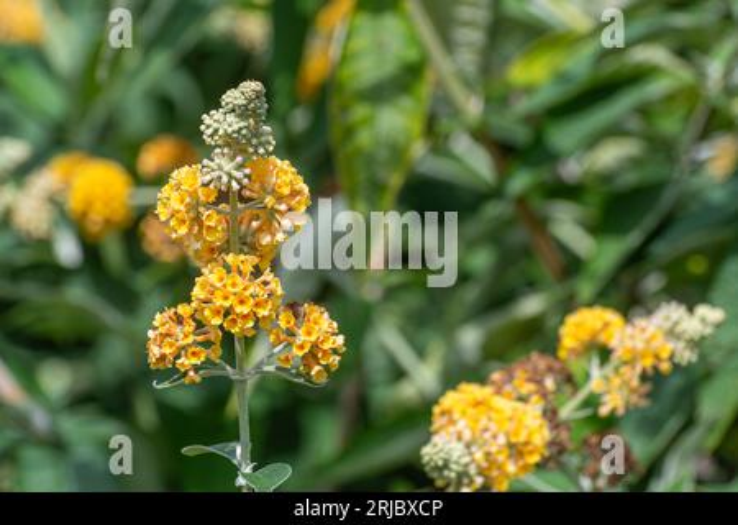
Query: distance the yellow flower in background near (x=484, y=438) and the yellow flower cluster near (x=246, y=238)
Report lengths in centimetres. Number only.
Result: 10.3
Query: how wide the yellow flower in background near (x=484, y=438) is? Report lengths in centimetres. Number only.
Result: 3.9
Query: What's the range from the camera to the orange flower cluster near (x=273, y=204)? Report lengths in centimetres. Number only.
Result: 59.1
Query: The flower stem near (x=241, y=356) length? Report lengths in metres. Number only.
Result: 0.086
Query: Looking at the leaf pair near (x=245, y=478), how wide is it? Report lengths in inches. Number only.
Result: 0.5
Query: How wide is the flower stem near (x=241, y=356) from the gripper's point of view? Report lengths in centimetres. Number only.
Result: 0.3
